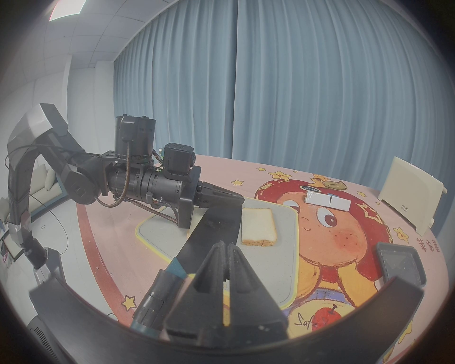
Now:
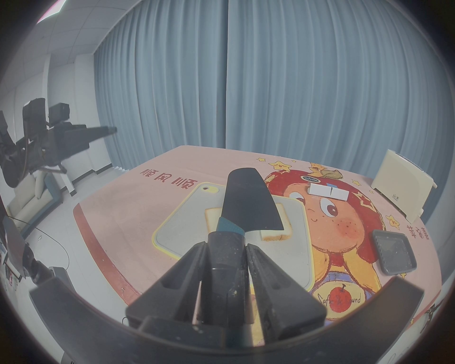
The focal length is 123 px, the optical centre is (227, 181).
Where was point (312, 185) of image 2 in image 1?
[309, 193]
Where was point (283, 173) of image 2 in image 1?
[281, 182]
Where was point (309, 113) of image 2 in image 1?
[315, 126]
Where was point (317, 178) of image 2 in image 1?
[318, 188]
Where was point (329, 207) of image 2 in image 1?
[327, 217]
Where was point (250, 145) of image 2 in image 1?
[257, 157]
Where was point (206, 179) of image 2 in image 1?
hidden
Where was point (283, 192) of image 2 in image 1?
[277, 200]
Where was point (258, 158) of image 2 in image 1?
[258, 168]
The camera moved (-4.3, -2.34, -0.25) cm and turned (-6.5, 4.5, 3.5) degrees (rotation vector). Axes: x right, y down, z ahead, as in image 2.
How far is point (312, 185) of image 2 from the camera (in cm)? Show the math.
Same point in image 1: (309, 193)
Lens distortion: too large to triangulate
Depth by eye ≈ 27.2 cm
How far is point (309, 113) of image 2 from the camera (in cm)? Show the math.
Same point in image 1: (315, 126)
Lens distortion: too large to triangulate
Depth by eye ≈ 70.8 cm
